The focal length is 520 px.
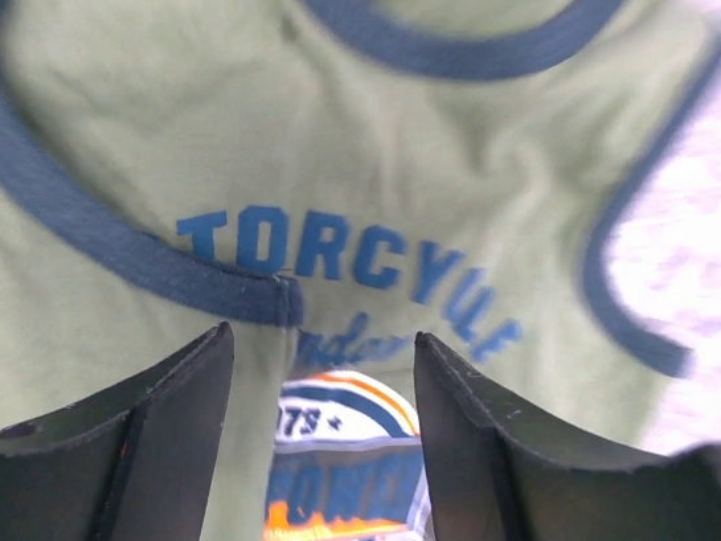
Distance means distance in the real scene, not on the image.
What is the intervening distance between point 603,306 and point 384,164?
0.155m

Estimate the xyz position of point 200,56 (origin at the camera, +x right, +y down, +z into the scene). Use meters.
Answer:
(-0.053, -0.071, 0.170)

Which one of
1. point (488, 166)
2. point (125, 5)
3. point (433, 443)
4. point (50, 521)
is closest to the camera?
point (50, 521)

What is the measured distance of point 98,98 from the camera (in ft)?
0.527

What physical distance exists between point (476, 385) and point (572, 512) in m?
0.051

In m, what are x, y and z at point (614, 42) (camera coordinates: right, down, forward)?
(0.116, -0.104, 0.240)

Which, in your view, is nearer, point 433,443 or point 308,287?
point 433,443

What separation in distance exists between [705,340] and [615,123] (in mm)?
167

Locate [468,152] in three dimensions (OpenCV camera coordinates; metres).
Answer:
(0.046, -0.050, 0.223)

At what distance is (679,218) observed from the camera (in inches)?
11.40

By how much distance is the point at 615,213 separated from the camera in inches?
10.52

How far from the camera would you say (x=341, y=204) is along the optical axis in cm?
20.4

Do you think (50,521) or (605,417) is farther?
(605,417)

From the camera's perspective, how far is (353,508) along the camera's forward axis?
0.244 meters

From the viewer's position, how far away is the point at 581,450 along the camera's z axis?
2.70 inches

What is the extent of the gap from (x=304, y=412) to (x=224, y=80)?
0.135 meters

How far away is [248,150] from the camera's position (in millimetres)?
184

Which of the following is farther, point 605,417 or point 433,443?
point 605,417

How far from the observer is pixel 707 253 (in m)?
0.307

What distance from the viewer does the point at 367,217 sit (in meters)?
0.210

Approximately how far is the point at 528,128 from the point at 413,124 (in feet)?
0.192

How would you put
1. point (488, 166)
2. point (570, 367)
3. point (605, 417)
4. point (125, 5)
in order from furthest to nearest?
1. point (605, 417)
2. point (570, 367)
3. point (488, 166)
4. point (125, 5)

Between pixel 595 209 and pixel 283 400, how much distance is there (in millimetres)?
177
